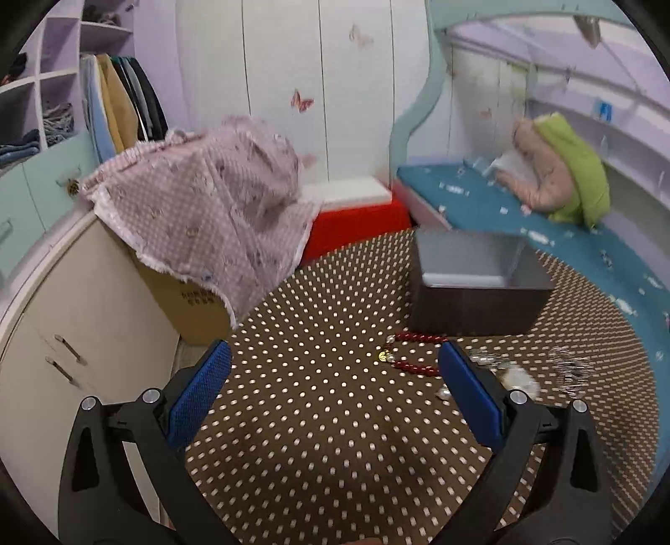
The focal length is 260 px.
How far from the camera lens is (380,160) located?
56.52 inches

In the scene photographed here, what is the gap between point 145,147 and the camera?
67.6cm

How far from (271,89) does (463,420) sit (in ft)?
4.80

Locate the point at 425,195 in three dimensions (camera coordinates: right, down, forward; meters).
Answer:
(0.443, -0.368, 1.173)

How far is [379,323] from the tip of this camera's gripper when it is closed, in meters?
0.14

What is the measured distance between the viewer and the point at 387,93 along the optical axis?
1.18 meters

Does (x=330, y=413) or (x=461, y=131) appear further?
(x=461, y=131)

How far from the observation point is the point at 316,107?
1185mm

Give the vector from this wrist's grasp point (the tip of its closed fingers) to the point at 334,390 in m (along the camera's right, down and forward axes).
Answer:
(-0.001, 0.069, 0.075)

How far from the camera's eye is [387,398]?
0.640 feet

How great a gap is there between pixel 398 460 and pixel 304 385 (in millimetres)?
104

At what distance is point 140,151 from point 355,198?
100.0 cm

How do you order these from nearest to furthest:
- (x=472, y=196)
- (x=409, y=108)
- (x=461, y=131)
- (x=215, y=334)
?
(x=215, y=334) → (x=472, y=196) → (x=409, y=108) → (x=461, y=131)

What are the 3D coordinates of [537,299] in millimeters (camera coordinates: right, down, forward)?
(192, 28, 188)

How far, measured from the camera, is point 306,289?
1.003ft

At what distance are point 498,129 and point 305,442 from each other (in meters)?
2.02

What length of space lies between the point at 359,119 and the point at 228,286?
112.4cm

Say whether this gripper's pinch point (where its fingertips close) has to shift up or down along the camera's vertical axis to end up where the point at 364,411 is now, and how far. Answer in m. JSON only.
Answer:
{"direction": "down", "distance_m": 0.080}

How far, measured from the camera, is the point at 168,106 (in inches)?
35.88

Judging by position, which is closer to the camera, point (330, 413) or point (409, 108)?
point (330, 413)

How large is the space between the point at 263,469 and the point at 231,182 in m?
0.76

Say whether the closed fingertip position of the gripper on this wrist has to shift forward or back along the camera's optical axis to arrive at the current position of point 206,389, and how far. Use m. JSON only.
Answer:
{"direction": "back", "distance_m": 0.047}

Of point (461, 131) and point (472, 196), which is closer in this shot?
point (472, 196)

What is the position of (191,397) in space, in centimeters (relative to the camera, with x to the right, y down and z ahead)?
(-5.0, 4.4, 7.1)

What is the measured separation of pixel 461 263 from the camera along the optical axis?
0.938ft

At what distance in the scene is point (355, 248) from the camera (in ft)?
1.19

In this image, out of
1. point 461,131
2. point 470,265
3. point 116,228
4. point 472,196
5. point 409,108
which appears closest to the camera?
point 470,265
